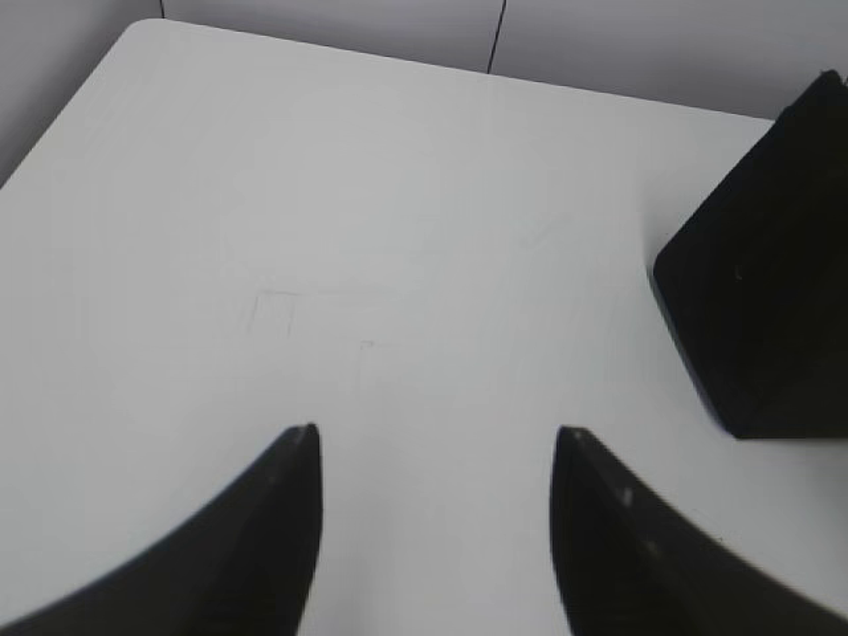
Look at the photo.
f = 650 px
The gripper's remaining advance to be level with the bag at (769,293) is 244 millimeters.
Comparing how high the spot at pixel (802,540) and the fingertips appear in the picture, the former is lower.
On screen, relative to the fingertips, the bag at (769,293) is higher.
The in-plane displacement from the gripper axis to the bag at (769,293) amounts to 187 millimeters right and 52 millimeters down.
